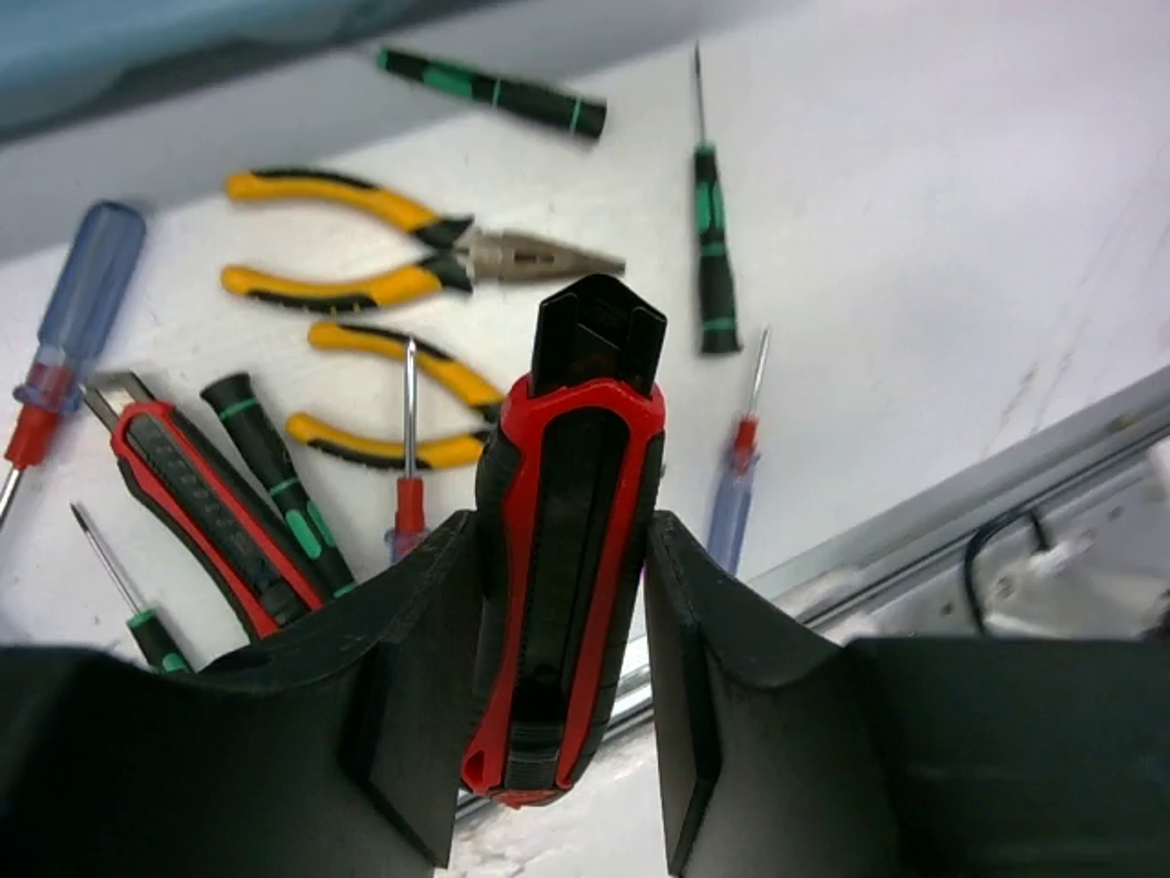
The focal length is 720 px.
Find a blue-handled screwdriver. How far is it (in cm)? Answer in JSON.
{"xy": [77, 302], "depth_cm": 25.9}
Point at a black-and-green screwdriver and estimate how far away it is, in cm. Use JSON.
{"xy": [275, 480], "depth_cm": 27.6}
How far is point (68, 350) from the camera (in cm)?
26.0
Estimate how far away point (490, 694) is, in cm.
16.0
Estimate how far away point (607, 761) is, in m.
0.326
